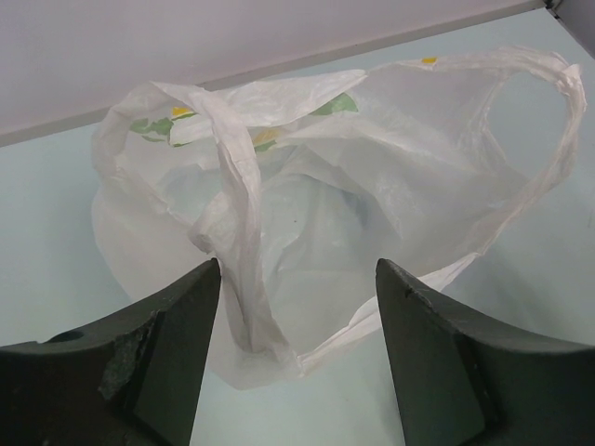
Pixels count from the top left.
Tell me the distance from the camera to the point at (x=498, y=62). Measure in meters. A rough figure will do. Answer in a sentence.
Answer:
The point at (x=498, y=62) lies at roughly 0.27 meters from the camera.
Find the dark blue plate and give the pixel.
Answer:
I can't see the dark blue plate here.
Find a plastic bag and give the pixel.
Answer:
(x=372, y=186)
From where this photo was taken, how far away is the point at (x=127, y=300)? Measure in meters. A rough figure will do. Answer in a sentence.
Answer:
The camera sees the point at (x=127, y=300) at a depth of 0.42 meters.
